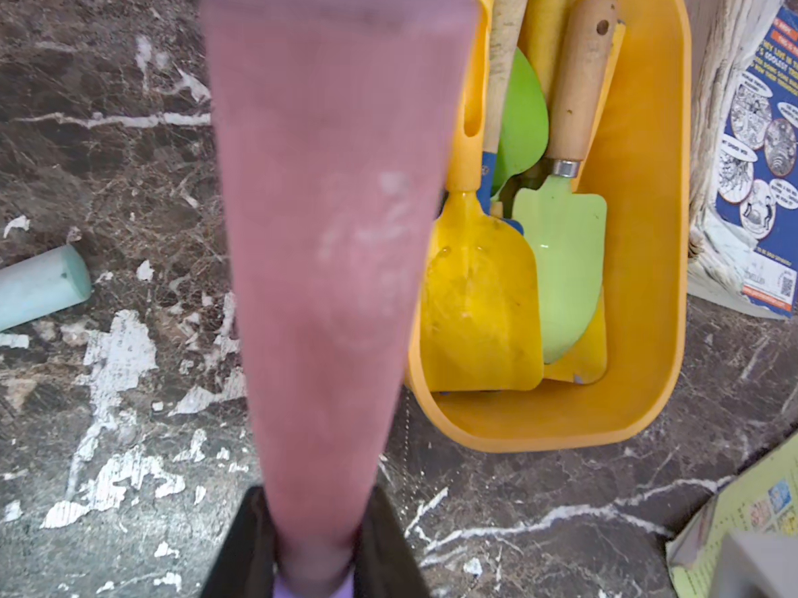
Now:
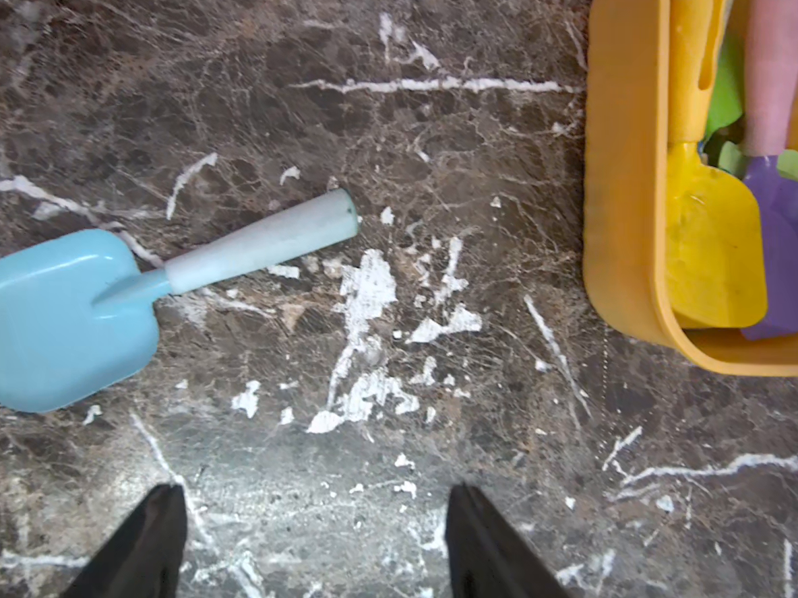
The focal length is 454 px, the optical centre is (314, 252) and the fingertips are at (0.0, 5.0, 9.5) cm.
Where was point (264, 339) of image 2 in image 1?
out of view
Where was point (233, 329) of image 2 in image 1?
out of view
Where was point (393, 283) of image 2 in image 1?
[152, 348]
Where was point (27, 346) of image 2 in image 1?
out of view
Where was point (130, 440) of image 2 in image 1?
out of view
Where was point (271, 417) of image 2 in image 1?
out of view
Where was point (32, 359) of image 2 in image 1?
out of view
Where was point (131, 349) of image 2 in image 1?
out of view
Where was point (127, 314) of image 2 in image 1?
out of view
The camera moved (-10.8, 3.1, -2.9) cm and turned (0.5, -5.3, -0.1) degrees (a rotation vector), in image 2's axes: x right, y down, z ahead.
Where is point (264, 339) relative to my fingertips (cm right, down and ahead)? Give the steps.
In image 1: out of view, so can't triangulate
Depth by eye ≈ 25.3 cm
Right of the camera ≈ -2.8 cm
Down from the camera ≈ 4.5 cm
Offset = (right, down, depth) - fingertips = (-2.8, 4.5, 25.3) - (0.0, 5.0, 9.5) = (-2.8, -0.5, 15.8) cm
Between the fingers? no
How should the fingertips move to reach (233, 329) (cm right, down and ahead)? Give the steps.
In image 1: out of view, so can't triangulate
Depth by eye ≈ 25.1 cm
Right of the camera ≈ -4.5 cm
Down from the camera ≈ 4.0 cm
Offset = (right, down, depth) - fingertips = (-4.5, 4.0, 25.1) - (0.0, 5.0, 9.5) = (-4.5, -1.0, 15.6) cm
Between the fingers? no
